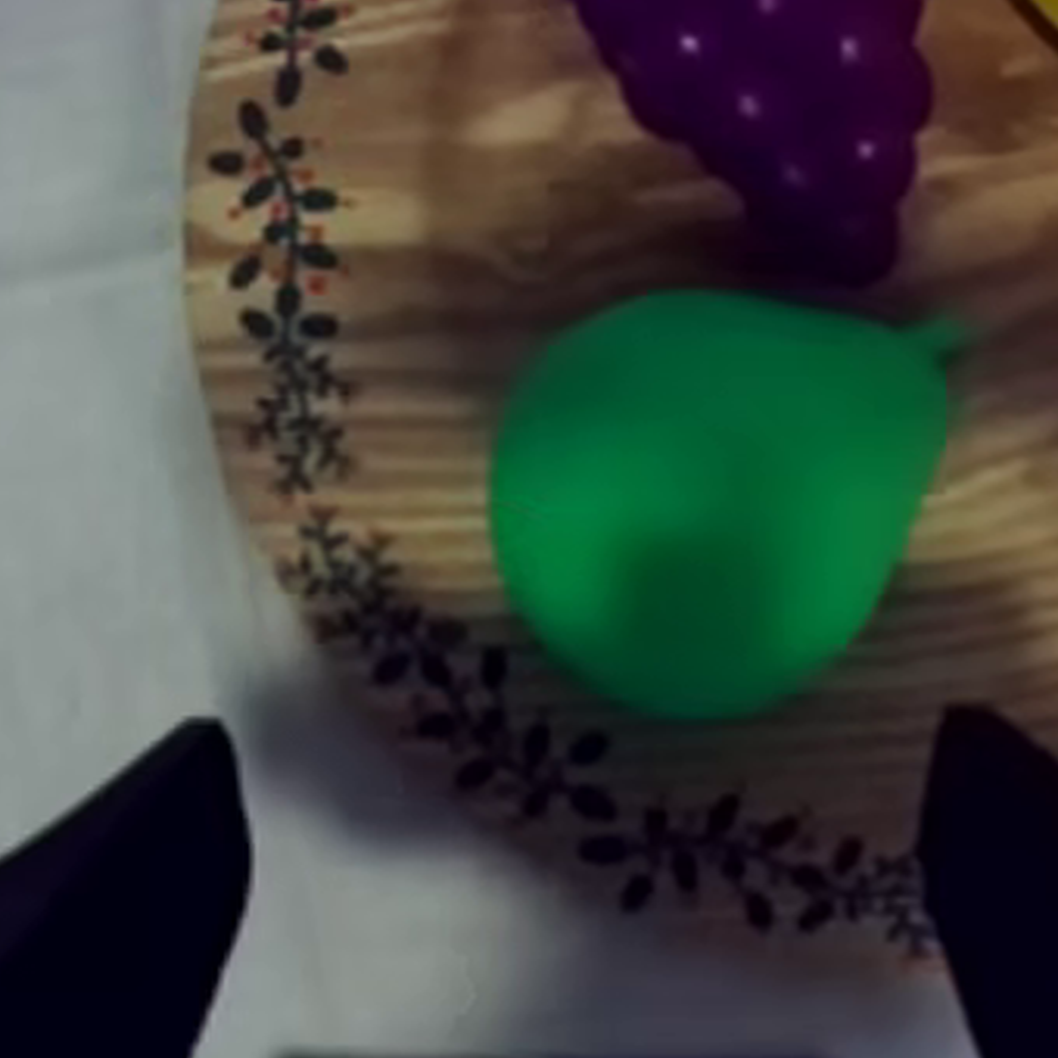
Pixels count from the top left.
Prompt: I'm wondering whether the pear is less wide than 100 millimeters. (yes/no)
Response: yes

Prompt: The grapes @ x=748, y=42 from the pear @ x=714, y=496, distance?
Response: around 74 millimeters

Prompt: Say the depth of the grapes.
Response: around 182 millimeters

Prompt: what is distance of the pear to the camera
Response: around 166 millimeters

